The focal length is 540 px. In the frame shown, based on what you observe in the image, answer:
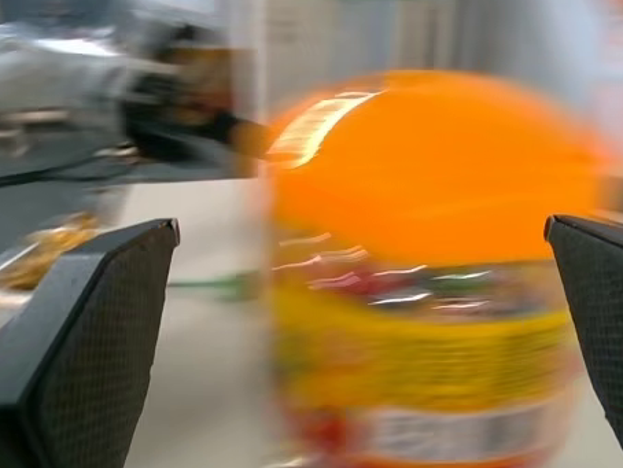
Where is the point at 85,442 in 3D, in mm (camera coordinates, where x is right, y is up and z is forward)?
(-27, -25, 68)

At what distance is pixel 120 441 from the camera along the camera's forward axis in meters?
0.08

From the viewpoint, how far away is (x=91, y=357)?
0.07 m

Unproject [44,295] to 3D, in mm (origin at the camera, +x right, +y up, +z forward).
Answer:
(-33, -8, 70)

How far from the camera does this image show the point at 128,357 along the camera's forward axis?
0.08m

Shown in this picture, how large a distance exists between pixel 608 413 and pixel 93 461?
72mm

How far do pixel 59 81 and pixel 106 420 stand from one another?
0.37m

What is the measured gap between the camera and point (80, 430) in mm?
66

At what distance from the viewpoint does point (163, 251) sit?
98 mm

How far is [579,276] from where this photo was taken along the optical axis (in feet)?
0.29

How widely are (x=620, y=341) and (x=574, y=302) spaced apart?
0.053 feet

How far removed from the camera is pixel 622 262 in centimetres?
7.5

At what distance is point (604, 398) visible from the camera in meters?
0.08

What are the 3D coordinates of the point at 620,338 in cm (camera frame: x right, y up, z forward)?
(4.4, -1.5, 7.6)

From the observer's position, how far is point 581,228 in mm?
90
